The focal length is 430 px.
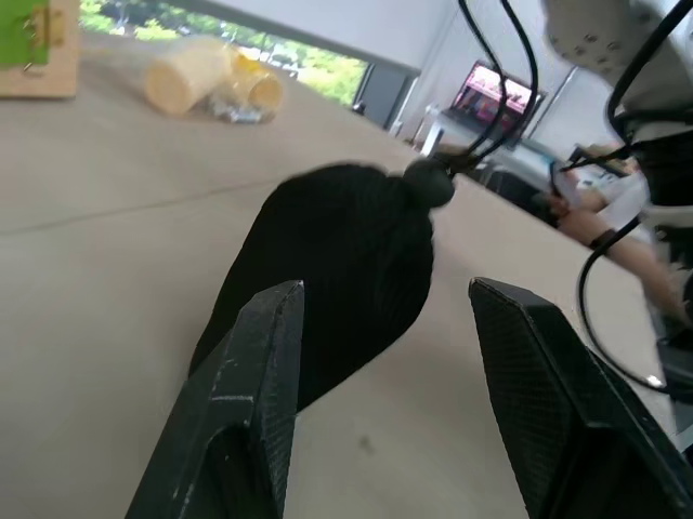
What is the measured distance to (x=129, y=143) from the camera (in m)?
0.340

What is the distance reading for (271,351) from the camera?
68 mm

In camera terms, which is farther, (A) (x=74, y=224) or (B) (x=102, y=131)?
(B) (x=102, y=131)

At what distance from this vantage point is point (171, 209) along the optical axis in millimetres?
289

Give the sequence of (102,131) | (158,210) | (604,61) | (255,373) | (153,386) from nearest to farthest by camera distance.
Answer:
1. (255,373)
2. (153,386)
3. (604,61)
4. (158,210)
5. (102,131)

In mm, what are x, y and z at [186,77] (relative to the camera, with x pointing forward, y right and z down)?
(392, -148, -170)

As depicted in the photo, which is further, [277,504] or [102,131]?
[102,131]

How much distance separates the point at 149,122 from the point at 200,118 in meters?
0.067

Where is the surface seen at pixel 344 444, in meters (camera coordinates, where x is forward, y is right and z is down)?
(0.194, -0.001, 0.083)

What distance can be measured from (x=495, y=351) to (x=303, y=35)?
111.7cm

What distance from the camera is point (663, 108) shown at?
229mm

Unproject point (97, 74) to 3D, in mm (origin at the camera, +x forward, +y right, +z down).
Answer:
(420, -247, -186)

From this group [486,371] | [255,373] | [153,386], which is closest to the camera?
[255,373]

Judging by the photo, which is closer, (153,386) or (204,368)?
(204,368)

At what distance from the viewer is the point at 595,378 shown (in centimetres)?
6.4

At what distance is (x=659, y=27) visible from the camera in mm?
199

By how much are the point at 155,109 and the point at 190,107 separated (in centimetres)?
3.4

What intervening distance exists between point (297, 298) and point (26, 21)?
0.336 meters

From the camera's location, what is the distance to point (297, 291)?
0.093 metres

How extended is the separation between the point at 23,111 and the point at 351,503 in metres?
0.344

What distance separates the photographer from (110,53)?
409 millimetres

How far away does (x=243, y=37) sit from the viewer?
36.63 inches
